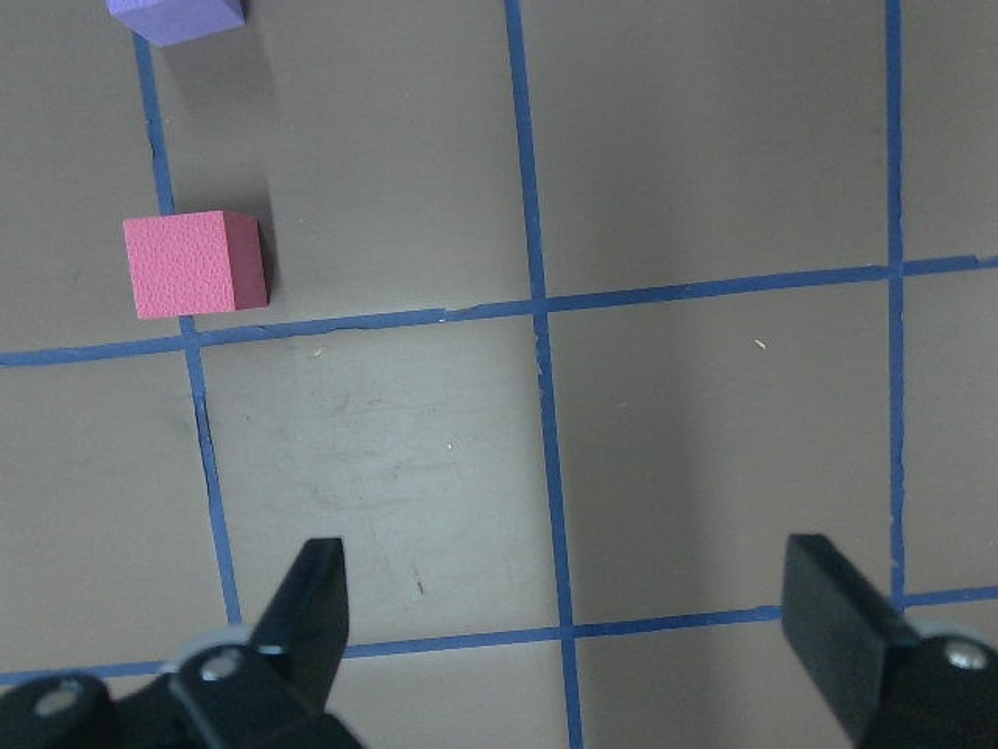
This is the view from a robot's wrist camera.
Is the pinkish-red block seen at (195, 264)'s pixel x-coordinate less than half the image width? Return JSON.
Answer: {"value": "yes"}
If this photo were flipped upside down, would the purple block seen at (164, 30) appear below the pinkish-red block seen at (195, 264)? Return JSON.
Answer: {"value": "yes"}
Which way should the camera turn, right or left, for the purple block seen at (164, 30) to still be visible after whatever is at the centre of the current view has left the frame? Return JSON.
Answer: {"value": "left"}
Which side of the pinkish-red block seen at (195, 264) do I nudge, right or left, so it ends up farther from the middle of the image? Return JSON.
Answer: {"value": "right"}
